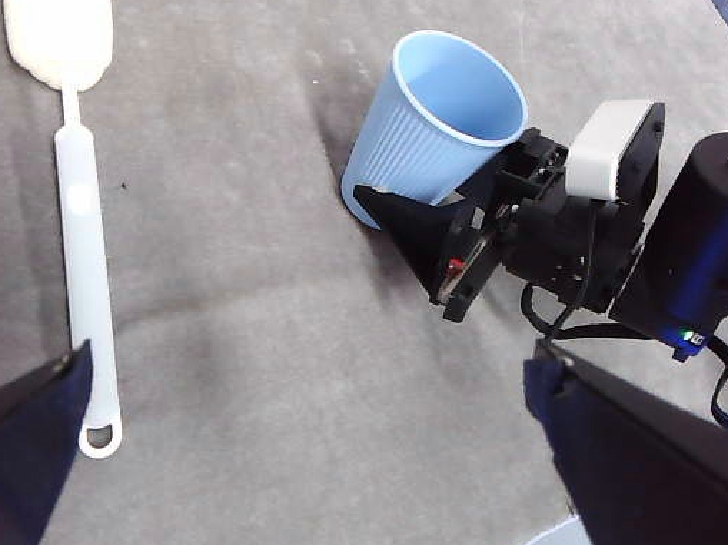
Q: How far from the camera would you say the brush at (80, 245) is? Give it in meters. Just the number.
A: 0.315
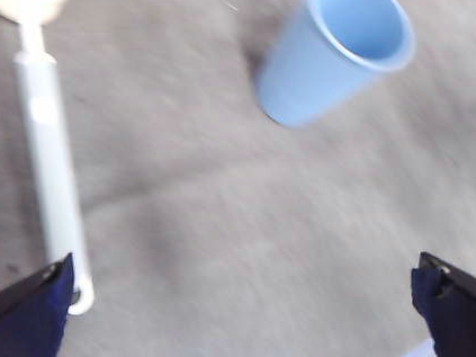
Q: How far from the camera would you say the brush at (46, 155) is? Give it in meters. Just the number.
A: 0.307
